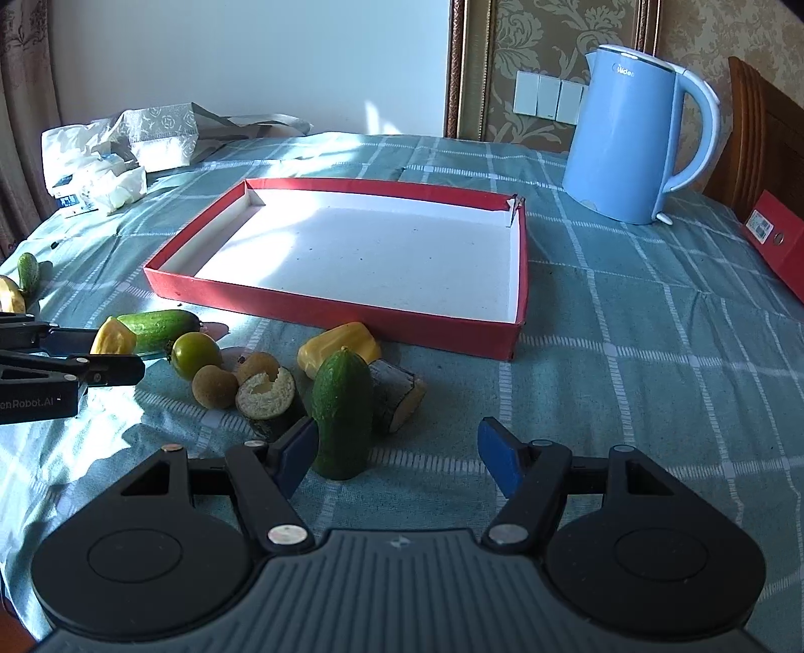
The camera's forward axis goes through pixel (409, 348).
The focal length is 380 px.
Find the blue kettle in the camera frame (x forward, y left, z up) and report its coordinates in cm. (36.7, -28.1, 23.3)
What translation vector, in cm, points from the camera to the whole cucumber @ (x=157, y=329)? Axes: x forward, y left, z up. (23.3, 17.5, 0.4)
